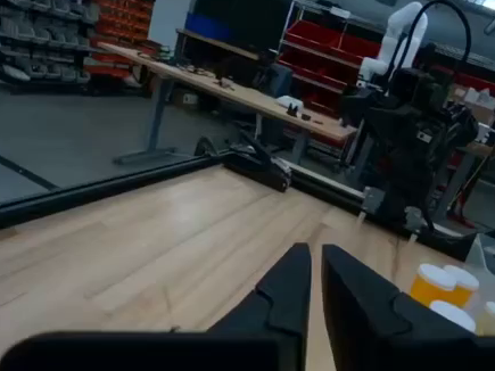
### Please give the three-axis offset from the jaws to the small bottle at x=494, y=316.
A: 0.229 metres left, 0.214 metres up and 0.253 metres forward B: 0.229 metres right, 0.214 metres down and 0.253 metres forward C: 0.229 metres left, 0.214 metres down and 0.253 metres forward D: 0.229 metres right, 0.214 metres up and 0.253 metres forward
B: 0.229 metres right, 0.214 metres down and 0.253 metres forward

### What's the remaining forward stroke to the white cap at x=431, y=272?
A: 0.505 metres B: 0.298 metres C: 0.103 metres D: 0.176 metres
B: 0.298 metres

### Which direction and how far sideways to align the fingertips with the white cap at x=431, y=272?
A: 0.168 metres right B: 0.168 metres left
A: 0.168 metres right

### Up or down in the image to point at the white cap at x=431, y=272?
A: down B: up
A: down

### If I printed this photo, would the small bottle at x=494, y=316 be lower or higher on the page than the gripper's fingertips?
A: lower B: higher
A: lower

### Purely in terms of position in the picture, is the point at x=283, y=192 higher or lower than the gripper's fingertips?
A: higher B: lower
A: higher

